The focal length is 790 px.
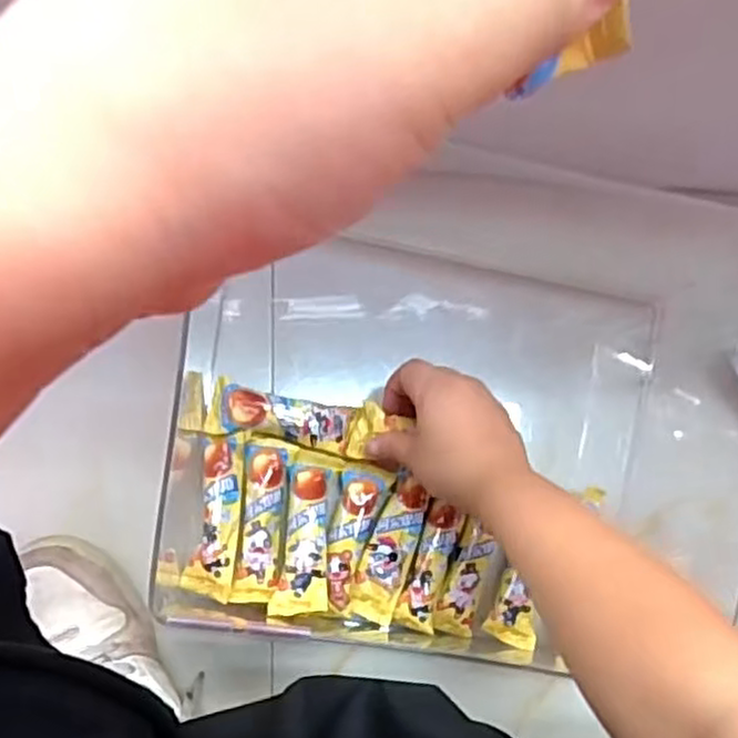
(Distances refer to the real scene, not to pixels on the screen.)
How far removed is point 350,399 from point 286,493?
8.6 centimetres

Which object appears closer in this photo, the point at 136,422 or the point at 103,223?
the point at 103,223

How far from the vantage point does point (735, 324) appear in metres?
0.577

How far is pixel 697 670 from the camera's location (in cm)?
29.1

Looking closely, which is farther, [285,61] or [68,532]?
[68,532]

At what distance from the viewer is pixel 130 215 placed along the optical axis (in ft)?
0.378

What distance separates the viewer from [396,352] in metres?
0.583

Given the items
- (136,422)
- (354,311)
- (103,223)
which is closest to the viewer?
(103,223)

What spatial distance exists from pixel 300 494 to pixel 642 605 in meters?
0.261

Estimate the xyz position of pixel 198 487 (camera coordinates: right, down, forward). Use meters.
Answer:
(-0.115, 0.083, 0.529)

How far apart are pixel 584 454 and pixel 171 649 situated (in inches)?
13.13

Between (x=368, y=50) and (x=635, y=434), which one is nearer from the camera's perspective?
(x=368, y=50)

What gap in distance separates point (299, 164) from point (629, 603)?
0.272 m

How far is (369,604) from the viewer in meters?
0.524

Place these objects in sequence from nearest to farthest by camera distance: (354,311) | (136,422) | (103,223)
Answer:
1. (103,223)
2. (136,422)
3. (354,311)

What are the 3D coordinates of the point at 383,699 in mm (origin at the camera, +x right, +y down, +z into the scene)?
(7, 172, 384)

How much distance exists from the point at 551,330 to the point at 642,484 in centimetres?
13.1

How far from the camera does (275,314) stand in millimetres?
571

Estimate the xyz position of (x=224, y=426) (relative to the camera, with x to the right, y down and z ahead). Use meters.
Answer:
(-0.095, 0.042, 0.527)

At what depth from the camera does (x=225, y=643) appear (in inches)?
20.68

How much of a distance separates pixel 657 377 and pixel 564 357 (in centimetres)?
6.9

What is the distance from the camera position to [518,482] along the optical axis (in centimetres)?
42.2

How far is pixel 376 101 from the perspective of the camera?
124mm
